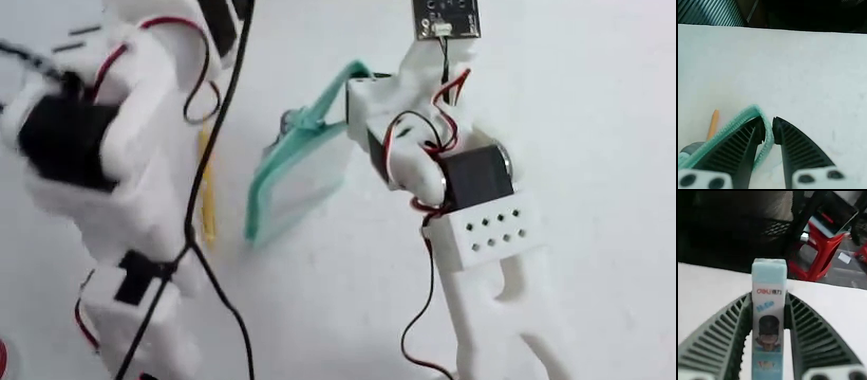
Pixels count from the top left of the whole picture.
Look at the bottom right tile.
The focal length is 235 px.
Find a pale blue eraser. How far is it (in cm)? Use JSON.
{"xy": [769, 282], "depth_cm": 12.3}
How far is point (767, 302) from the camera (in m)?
0.123
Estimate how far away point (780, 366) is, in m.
0.128
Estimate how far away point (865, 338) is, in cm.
51.3
